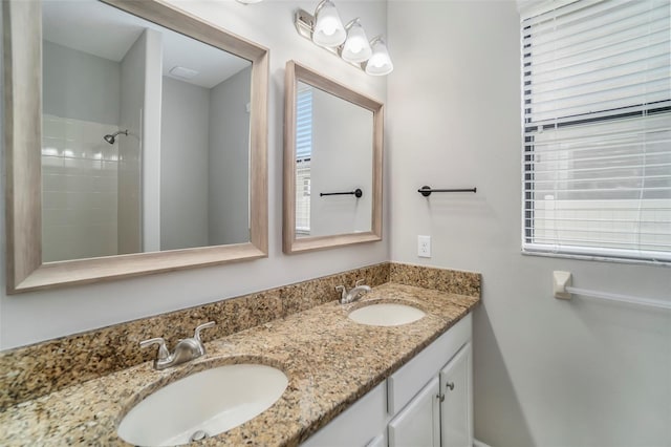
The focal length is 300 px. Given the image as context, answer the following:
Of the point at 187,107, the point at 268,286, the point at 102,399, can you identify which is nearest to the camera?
the point at 102,399

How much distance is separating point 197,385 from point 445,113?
1602 mm

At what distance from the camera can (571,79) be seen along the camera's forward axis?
129 centimetres

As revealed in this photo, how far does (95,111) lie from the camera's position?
80cm

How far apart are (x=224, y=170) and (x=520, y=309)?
143 cm

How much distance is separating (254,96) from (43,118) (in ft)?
1.98

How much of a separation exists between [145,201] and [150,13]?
54 centimetres

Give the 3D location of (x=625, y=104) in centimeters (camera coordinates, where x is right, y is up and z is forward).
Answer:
(114, 47, 119)

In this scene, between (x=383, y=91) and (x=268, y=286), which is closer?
(x=268, y=286)

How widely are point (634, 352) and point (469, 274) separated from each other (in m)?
0.65

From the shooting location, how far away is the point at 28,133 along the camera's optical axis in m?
0.69

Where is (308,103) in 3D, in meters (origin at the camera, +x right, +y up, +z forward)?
(-0.12, 0.53, 1.36)

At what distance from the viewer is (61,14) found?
0.75 m

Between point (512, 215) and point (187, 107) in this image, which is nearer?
point (187, 107)

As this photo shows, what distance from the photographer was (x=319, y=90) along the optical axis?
1.40 m

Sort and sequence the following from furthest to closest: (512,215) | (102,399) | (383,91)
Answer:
(383,91), (512,215), (102,399)

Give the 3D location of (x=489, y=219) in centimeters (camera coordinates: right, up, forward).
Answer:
(75, 2, 149)

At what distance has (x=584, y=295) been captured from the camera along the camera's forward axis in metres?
1.26

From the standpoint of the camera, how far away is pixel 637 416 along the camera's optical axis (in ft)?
3.85

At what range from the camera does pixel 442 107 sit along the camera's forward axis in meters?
1.62

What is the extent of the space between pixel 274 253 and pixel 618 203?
138 cm

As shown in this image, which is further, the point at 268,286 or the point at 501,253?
the point at 501,253

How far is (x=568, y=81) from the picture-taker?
130cm
